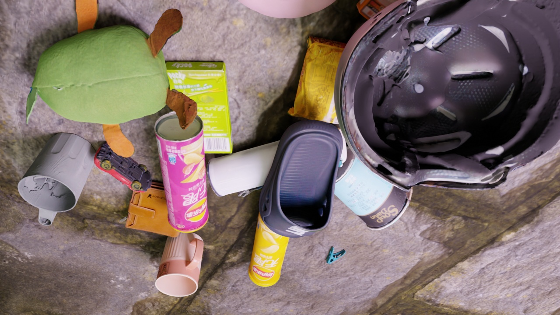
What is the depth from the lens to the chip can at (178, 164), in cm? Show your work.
Opposite edges: (174, 112), (183, 232)
Real size parallel to the image plane: about 19.2 cm
Size in the image = sqrt((183 - 174)^2 + (232 - 112)^2) = 120 px
Focal length: about 400 px
Depth = focal length * real size / size in the image = 400 * 19.2 / 120 = 64.0 cm
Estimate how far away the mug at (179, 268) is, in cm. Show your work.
Opposite edges: (185, 233), (175, 296)
Real size parallel to the image plane: about 13.0 cm
Size in the image = sqrt((185 - 175)^2 + (296 - 233)^2) = 64 px
Depth = focal length * real size / size in the image = 400 * 13.0 / 64 = 81.2 cm
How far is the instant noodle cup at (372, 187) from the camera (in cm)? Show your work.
Opposite edges: (338, 169), (403, 213)
Real size parallel to the image plane: about 13.1 cm
Size in the image = sqrt((403 - 338)^2 + (213 - 169)^2) = 78 px
Depth = focal length * real size / size in the image = 400 * 13.1 / 78 = 67.2 cm
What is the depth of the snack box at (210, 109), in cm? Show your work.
Opposite edges: (197, 61), (206, 153)
Real size parallel to the image plane: about 14.1 cm
Size in the image = sqrt((206 - 197)^2 + (153 - 61)^2) = 92 px
Depth = focal length * real size / size in the image = 400 * 14.1 / 92 = 61.3 cm
